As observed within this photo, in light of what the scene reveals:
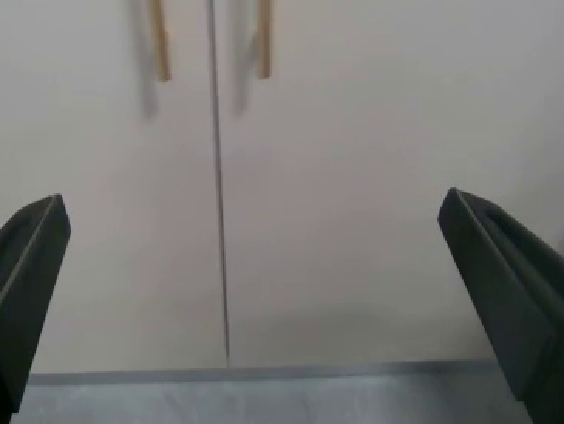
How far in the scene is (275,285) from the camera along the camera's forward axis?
0.62m

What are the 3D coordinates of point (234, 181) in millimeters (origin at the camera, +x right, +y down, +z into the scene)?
(-50, -30, 508)

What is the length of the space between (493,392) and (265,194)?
0.59 m

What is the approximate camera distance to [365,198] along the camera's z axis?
54.6cm

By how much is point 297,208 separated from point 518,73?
0.23 metres

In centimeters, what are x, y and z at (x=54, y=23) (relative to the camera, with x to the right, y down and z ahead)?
(-17.8, -14.8, 38.2)

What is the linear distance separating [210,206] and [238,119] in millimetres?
105

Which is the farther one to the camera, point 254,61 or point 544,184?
point 544,184

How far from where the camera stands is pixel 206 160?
19.15 inches

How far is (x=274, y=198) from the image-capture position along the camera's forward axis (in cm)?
53.0

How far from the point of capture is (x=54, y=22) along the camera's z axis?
0.38 metres

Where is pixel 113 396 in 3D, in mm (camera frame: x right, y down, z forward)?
(-282, 309, 807)

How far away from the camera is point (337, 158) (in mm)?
506

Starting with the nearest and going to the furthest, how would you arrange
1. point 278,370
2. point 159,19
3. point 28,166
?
point 159,19
point 28,166
point 278,370

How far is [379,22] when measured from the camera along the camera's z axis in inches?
16.68

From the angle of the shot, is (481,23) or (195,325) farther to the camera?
(195,325)

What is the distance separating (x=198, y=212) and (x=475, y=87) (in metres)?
0.29

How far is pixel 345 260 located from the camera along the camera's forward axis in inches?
23.93

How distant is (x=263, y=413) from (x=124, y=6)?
0.65m

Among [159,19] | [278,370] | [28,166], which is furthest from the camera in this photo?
[278,370]

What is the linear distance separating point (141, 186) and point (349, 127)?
210 millimetres

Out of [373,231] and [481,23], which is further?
[373,231]

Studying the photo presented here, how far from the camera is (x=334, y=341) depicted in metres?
0.72
